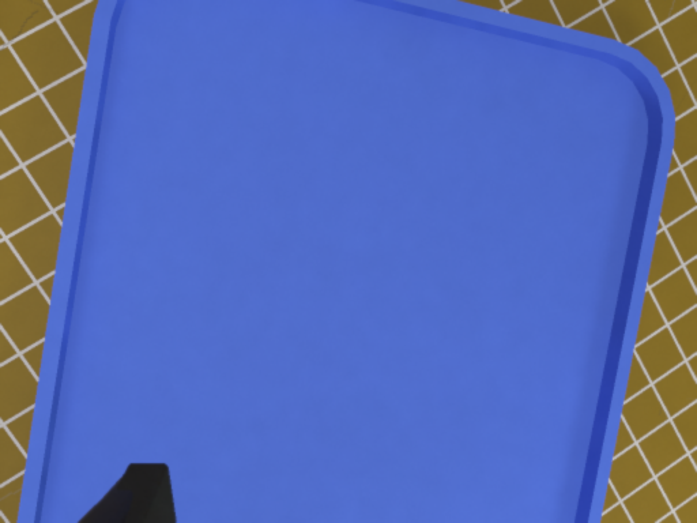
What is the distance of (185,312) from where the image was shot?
21.3cm

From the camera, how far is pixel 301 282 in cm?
21.9

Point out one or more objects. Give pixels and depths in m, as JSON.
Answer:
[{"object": "tray", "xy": [349, 263], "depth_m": 0.222}]

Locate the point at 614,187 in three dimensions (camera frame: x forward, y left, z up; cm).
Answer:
(23.7, -10.1, 2.8)

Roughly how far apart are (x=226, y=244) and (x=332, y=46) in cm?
7.7

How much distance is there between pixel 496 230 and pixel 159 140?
12.3cm

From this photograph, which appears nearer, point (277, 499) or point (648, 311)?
point (277, 499)

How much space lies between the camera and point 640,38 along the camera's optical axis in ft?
0.780

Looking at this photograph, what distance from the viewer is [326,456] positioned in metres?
0.225

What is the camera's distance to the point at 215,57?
8.22 inches

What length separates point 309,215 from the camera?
218 mm

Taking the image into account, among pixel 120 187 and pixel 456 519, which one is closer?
pixel 120 187

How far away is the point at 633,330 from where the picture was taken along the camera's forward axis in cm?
23.4

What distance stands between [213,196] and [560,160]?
12.8cm

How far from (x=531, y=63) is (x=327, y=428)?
0.152 meters

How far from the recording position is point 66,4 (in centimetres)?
20.2

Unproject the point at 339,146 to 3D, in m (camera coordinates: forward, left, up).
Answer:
(0.218, 0.003, 0.040)
